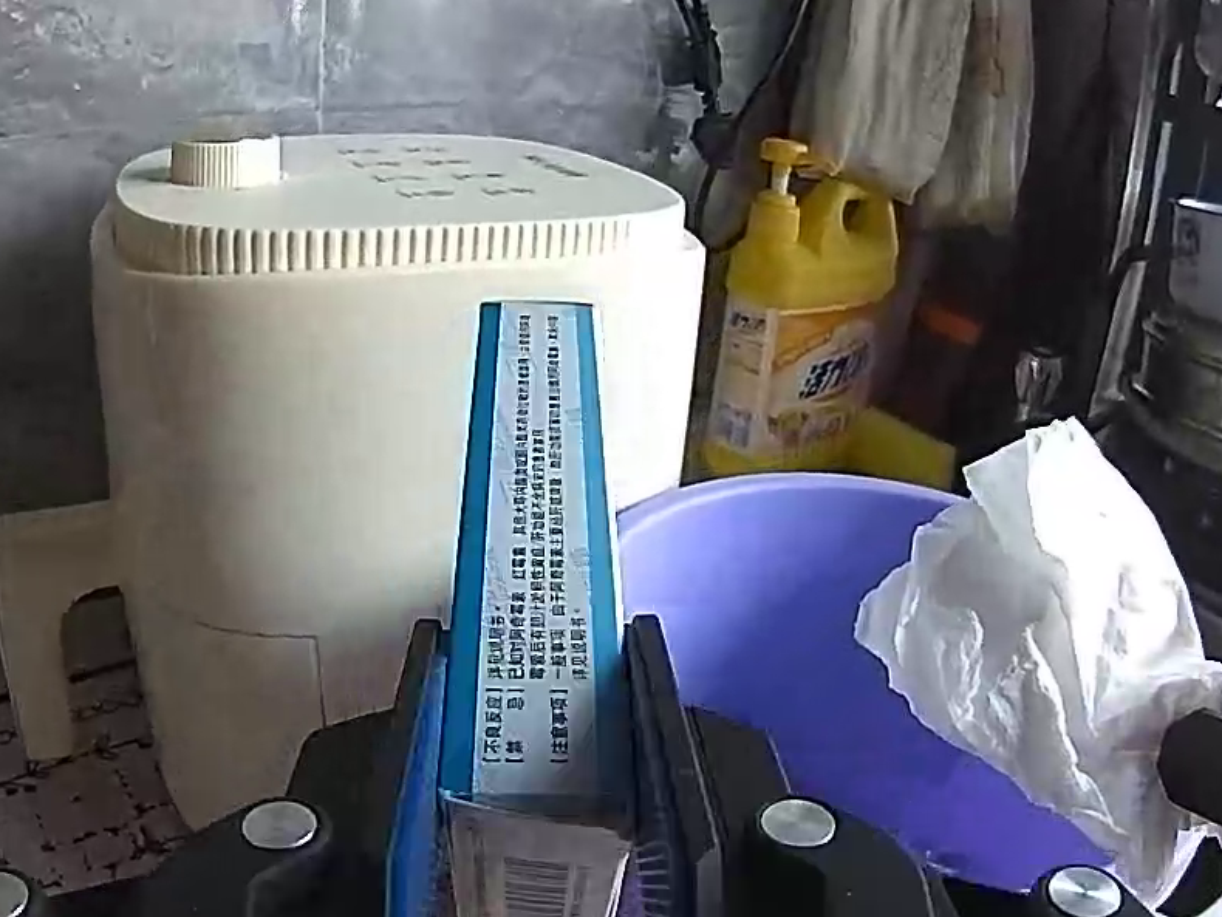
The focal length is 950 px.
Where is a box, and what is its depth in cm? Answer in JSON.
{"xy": [534, 773], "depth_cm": 10.1}
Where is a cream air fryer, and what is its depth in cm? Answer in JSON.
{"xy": [285, 293], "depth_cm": 23.5}
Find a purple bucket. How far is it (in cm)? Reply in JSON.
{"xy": [758, 572], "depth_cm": 32.3}
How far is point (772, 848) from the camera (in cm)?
7.5
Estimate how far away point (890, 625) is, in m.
0.159
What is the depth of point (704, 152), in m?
0.566
